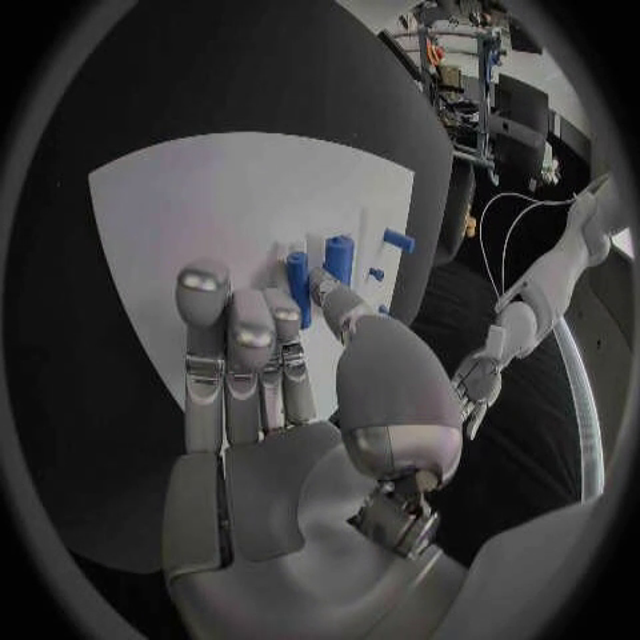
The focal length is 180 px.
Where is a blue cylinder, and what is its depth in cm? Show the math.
Location: (340, 255)
Opposite edges: (325, 257), (353, 261)
Size in the image = √((353 - 325)² + (261 - 257)²) = 28 px
Real size ≈ 2.4 cm
Distance from the camera = focal length · real size / size in the image = 180 · 2.4 / 28 = 15.4 cm
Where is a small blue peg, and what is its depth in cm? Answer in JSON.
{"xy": [398, 240], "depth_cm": 21.1}
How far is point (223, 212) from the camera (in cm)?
9.5
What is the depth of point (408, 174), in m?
0.23
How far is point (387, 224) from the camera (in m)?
0.23
